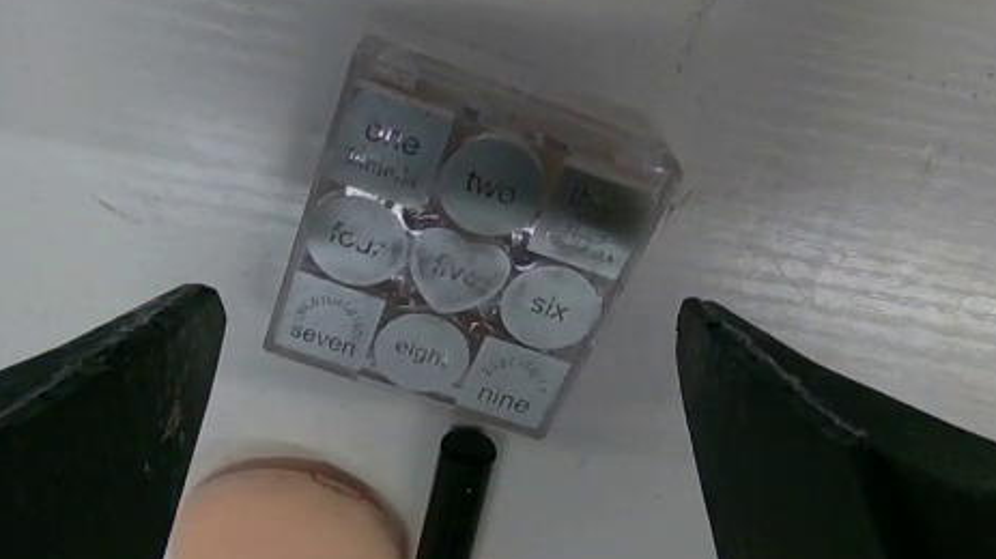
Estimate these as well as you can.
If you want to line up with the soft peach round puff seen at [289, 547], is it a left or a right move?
left
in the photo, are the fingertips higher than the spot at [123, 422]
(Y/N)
Y
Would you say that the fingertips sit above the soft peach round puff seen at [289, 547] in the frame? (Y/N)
Y
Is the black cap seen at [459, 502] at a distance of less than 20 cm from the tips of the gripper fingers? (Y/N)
Y
